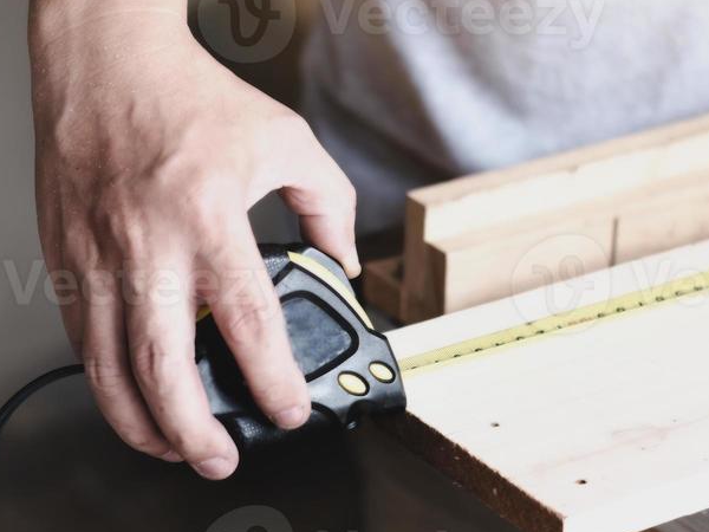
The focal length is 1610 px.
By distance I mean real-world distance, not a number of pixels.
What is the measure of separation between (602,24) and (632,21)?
2 cm

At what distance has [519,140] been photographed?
1.17 meters

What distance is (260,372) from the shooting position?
0.72 meters

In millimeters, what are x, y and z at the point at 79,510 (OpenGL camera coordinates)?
(-436, -387, -2540)

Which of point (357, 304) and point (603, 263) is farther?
point (603, 263)

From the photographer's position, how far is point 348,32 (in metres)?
1.21

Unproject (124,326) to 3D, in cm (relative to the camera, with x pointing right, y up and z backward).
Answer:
(-10, -3, -72)

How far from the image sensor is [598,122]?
3.83ft

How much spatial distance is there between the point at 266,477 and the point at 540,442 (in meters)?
1.85

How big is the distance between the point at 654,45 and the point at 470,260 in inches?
11.8

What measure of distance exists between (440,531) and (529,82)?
0.34m

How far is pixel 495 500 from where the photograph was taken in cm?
76

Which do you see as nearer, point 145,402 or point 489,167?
point 145,402

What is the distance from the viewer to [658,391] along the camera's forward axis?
80cm

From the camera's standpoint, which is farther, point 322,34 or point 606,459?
point 322,34

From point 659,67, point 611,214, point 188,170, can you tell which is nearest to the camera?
point 188,170

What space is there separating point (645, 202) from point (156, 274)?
0.39 m

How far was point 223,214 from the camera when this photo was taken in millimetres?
702

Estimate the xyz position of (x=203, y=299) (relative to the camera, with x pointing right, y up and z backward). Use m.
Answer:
(-0.07, -0.01, -0.71)

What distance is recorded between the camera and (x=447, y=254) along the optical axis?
92 centimetres

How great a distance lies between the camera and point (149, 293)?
70 cm

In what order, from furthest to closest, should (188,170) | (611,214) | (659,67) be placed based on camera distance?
(659,67)
(611,214)
(188,170)

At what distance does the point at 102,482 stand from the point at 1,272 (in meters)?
0.40
